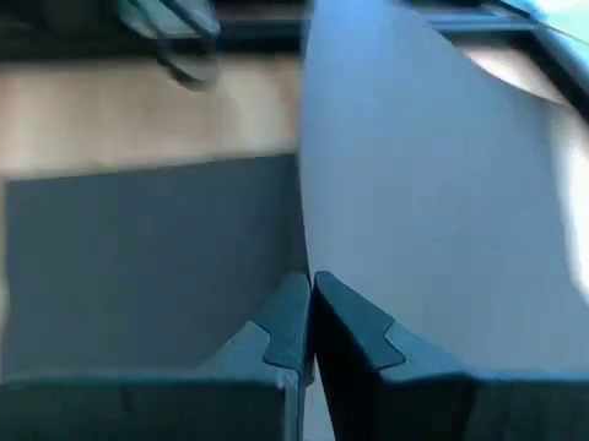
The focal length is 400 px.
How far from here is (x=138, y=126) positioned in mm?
222

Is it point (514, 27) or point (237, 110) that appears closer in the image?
point (237, 110)

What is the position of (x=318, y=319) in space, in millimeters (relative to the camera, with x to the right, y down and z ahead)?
(5, 22, 90)

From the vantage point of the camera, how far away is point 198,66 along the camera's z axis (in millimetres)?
257

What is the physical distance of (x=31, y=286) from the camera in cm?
16.8

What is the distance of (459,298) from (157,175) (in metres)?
0.172

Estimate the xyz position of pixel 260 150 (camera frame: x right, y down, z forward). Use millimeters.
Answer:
(-21, -42, 238)

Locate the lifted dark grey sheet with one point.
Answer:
(447, 210)

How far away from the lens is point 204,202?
211 mm

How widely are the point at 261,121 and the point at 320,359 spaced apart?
186 mm

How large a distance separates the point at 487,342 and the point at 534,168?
0.460 ft

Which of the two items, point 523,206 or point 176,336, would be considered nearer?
point 176,336

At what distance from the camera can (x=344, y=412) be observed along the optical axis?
7.6cm

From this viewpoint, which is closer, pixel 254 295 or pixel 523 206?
pixel 254 295

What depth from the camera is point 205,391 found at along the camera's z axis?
3.3cm

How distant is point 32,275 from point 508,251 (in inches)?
9.84

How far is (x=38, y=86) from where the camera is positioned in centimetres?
21.7

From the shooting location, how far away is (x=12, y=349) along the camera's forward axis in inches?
6.12
